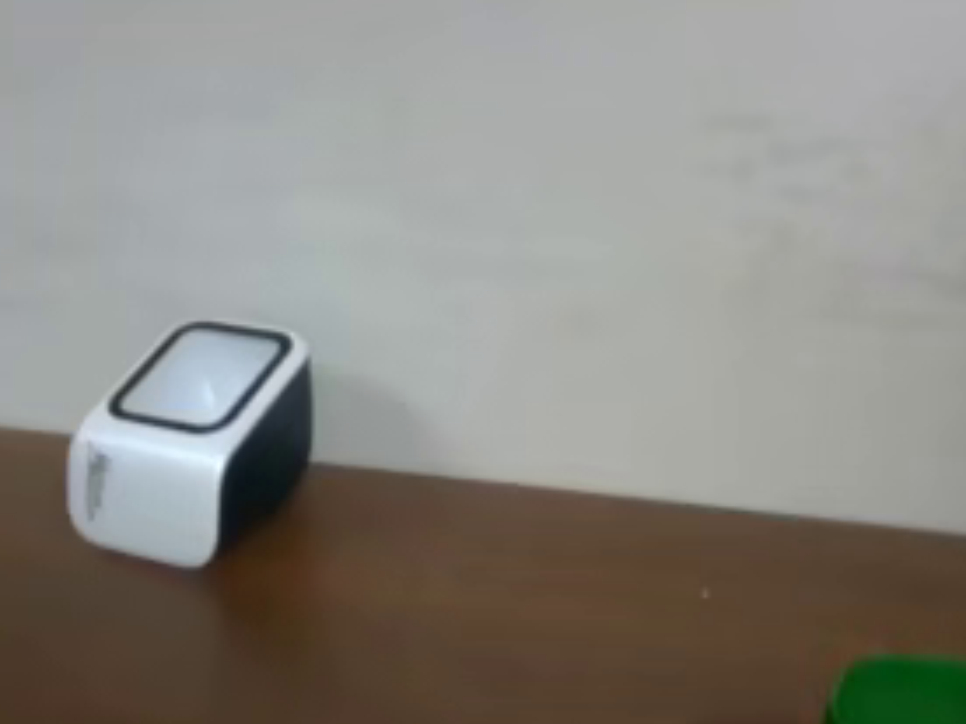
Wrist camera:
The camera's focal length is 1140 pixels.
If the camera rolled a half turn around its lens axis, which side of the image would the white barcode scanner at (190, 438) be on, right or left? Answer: right
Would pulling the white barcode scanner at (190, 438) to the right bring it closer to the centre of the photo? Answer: yes
